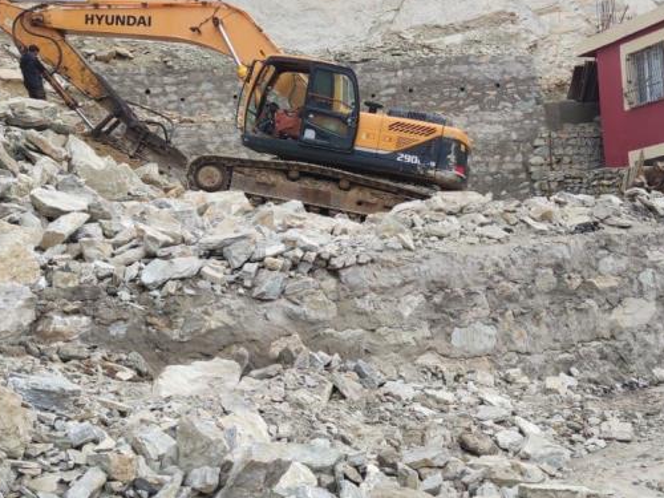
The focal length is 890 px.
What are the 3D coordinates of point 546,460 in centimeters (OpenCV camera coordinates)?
(115, 113, 472)

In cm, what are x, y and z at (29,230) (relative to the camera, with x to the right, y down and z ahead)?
(-211, -13, 655)

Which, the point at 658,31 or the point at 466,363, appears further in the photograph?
the point at 658,31

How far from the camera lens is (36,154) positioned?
30.4ft

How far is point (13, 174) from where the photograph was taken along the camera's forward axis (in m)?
8.11

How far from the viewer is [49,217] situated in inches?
281

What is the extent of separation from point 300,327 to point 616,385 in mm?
2317

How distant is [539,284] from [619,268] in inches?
27.1

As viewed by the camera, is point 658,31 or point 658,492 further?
point 658,31

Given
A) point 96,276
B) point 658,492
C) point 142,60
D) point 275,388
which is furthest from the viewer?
point 142,60

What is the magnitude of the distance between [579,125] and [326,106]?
813 cm

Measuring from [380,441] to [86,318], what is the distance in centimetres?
217

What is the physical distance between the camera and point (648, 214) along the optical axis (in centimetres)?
742

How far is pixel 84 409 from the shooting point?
431cm

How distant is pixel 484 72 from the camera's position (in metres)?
18.1

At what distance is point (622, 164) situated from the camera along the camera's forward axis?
16.3 meters

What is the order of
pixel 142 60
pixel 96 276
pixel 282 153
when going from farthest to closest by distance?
pixel 142 60 > pixel 282 153 > pixel 96 276

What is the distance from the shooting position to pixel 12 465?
146 inches

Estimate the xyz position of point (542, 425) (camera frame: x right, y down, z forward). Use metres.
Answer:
(1.28, 1.07, 5.34)

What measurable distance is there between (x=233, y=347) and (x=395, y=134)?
601cm

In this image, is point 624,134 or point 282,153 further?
point 624,134

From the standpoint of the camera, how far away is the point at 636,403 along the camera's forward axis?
19.3 feet

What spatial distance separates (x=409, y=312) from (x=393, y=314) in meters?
0.12
